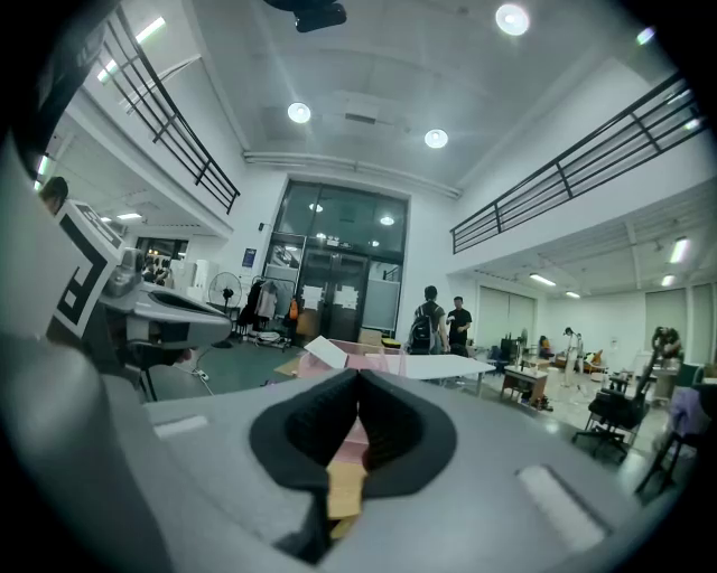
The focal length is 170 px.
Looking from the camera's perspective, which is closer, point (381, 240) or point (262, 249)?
point (262, 249)

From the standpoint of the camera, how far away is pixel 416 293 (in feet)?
13.642

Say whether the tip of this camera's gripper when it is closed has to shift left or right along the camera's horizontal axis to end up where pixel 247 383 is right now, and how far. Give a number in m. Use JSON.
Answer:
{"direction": "left", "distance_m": 1.463}

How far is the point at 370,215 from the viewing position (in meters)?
4.577

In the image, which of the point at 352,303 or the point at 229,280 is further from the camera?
the point at 352,303

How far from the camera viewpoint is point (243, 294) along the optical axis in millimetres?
3584

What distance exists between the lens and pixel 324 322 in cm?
408.9

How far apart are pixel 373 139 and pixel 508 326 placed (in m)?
6.794

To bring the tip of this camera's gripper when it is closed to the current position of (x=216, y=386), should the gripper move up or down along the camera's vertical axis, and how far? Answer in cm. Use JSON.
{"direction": "down", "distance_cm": 112.5}

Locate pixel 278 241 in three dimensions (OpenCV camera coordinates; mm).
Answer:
(-2178, -1187, 4100)

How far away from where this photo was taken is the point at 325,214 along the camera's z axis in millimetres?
4415

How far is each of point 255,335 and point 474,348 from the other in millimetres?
5392

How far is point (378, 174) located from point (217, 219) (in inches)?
170.13

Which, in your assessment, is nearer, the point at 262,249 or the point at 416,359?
the point at 416,359

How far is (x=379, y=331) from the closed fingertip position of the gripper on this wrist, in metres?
3.939

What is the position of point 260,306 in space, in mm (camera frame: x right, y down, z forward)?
(-2233, 444, 3404)

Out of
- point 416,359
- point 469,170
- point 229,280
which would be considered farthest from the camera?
point 469,170

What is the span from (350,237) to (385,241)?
39.05 inches

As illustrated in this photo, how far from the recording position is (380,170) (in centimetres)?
404.8

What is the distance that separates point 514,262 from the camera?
2754mm

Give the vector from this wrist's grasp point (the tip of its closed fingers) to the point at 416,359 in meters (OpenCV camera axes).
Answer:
(0.543, 0.666, 1.414)

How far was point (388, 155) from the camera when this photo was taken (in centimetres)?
379.2

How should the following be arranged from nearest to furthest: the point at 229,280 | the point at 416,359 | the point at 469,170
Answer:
the point at 416,359, the point at 229,280, the point at 469,170

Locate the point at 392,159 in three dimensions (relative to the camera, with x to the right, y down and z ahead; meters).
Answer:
(0.856, -3.444, 3.901)

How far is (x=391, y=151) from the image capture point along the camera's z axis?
368.3cm

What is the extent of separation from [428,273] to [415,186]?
105.03 inches

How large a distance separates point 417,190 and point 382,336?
4272 mm
